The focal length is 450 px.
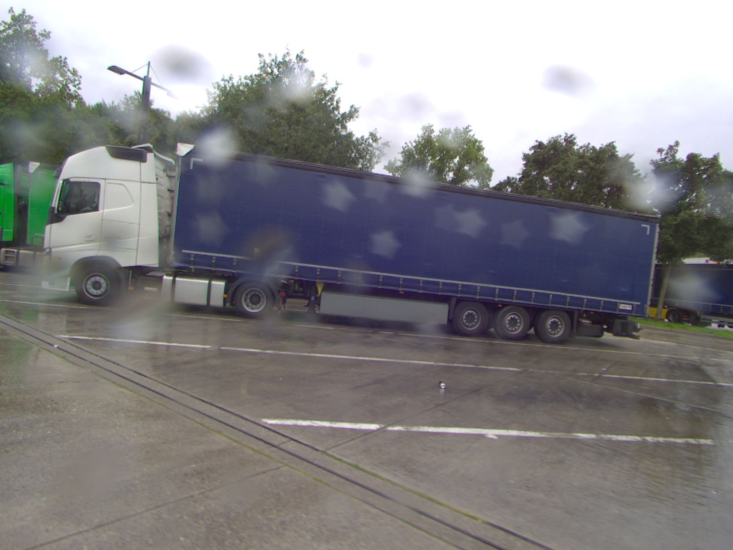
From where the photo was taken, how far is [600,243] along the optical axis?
42.3ft

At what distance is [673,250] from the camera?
25.4 m

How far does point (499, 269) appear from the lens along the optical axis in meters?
12.5

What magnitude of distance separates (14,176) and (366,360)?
1615cm

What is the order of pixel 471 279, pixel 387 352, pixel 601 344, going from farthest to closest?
pixel 601 344 > pixel 471 279 > pixel 387 352

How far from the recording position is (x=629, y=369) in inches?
382

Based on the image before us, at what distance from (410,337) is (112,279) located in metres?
7.39

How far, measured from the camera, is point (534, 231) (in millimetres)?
12615

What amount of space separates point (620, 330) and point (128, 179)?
14088 millimetres

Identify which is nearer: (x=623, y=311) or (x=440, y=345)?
(x=440, y=345)

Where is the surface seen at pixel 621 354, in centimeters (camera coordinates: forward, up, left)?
(1180, -207, -686)

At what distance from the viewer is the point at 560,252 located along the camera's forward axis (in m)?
12.7

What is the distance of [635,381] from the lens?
8.44 m

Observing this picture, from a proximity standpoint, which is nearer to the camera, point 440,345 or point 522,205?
point 440,345

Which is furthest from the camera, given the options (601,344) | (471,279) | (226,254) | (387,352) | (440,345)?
(601,344)

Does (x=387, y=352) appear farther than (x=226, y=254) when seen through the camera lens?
No

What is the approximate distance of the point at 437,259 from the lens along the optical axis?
40.3 ft

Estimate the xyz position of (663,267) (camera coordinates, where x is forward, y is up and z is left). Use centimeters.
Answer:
(3012, 46, -2041)

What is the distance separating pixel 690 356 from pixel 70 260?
670 inches

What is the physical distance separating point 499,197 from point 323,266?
5165 millimetres

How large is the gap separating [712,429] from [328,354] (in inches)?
229

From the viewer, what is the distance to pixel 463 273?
12364mm

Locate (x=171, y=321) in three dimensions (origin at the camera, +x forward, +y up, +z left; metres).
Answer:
(10.10, -0.99, 4.26)
